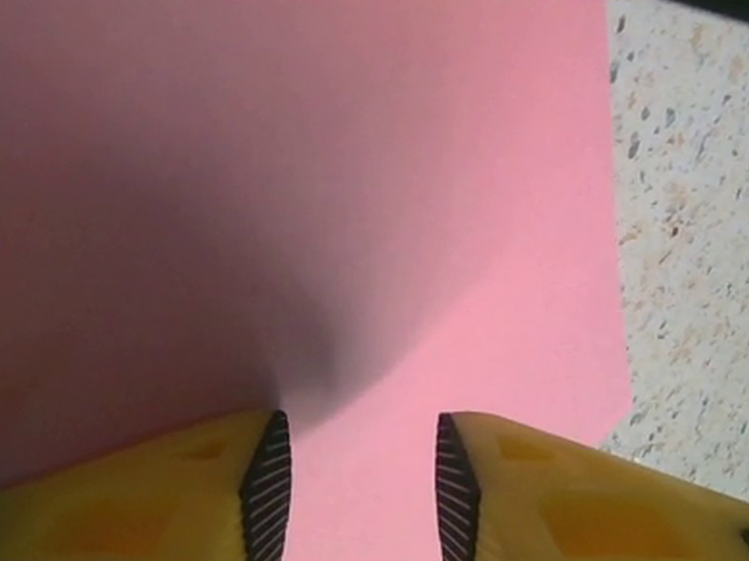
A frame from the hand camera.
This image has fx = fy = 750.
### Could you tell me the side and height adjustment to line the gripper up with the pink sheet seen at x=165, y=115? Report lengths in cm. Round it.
Left by 2 cm and up by 5 cm.

